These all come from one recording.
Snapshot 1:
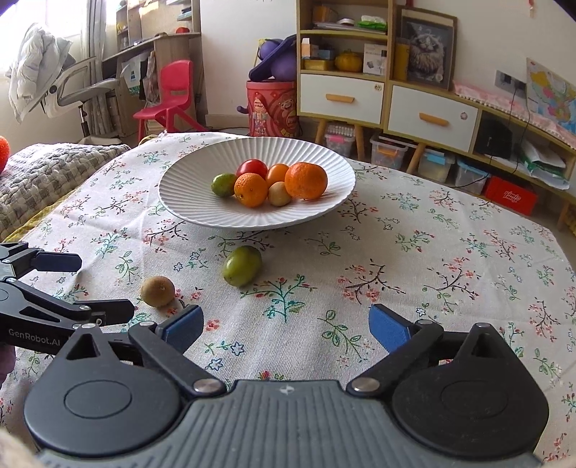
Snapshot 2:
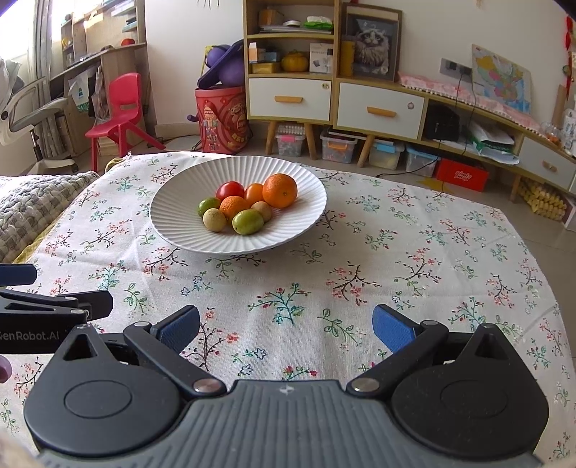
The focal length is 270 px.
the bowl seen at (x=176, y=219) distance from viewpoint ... 11 inches
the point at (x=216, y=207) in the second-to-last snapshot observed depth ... 11 inches
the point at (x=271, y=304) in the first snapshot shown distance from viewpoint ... 8 inches
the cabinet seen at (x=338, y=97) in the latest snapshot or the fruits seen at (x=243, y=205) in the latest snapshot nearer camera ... the fruits
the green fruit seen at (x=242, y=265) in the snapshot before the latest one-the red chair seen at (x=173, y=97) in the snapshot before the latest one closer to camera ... the green fruit
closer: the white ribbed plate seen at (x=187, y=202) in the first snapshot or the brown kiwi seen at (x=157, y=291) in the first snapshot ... the brown kiwi
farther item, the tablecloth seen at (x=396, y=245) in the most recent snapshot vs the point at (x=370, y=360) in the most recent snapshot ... the tablecloth seen at (x=396, y=245) in the most recent snapshot
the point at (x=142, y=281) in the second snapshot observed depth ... 10 inches
